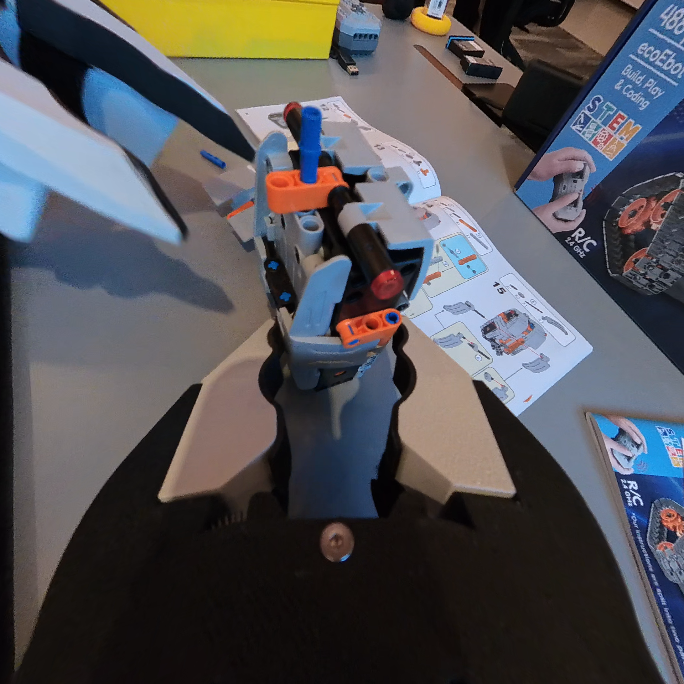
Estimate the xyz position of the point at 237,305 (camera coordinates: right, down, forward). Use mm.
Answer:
(-68, -24, 187)

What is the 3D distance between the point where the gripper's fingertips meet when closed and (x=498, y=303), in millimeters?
144

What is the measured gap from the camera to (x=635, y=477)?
0.174 meters

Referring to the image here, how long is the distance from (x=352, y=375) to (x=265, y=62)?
0.406 m

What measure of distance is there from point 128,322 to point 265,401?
13.6 centimetres

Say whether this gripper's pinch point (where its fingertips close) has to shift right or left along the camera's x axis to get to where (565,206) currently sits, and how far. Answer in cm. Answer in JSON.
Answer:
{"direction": "right", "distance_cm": 20.7}

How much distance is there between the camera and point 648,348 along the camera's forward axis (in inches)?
9.13

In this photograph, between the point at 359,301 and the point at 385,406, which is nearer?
the point at 359,301

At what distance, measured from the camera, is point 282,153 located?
0.097 meters

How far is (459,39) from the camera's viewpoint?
46.6 cm

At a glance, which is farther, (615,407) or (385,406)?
(615,407)

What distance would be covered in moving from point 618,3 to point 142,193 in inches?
315.75

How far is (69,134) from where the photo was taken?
7.8cm

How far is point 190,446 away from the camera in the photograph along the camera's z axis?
71 mm

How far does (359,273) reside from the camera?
7.8 cm

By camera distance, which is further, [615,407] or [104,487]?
[615,407]

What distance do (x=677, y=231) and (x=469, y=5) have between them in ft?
8.848

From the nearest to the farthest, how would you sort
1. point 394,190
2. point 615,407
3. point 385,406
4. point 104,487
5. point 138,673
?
point 138,673
point 104,487
point 394,190
point 385,406
point 615,407

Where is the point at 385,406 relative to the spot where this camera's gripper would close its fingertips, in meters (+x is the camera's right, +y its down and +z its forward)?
(0.028, 0.052, 0.019)

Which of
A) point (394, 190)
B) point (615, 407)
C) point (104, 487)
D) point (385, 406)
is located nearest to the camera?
point (104, 487)

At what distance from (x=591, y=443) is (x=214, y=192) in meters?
0.307

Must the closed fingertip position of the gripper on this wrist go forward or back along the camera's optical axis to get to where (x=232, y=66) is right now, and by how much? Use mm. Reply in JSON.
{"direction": "forward", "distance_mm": 172}

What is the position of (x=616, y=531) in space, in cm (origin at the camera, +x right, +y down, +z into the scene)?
(15.4, 10.6, 16.1)

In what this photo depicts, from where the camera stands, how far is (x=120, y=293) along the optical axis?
0.176m

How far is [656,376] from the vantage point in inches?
8.67

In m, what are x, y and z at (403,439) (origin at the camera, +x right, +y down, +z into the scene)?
(0.016, 0.025, 0.073)

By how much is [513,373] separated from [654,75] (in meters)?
0.220
